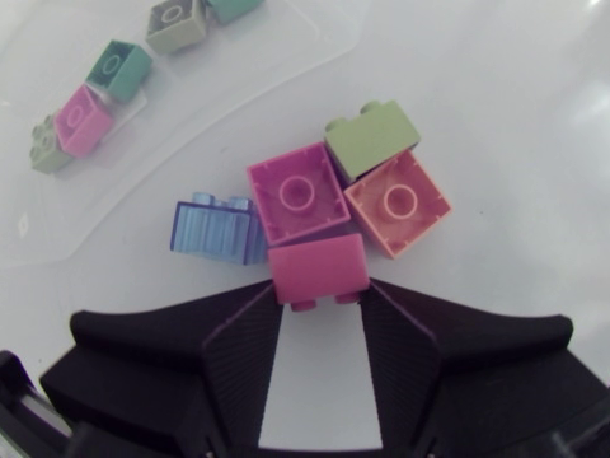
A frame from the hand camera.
What gripper opening do I need for the pink brick (cm)?
1.8
What's the spatial distance between the desk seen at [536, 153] and the pink brick seen at [317, 269] (cm)?
14.0
Tell me how far into the scene the pink brick sits, measured from the camera. Answer in cm.
8.8
Determine the length of the pink brick. Answer in cm.
2.9
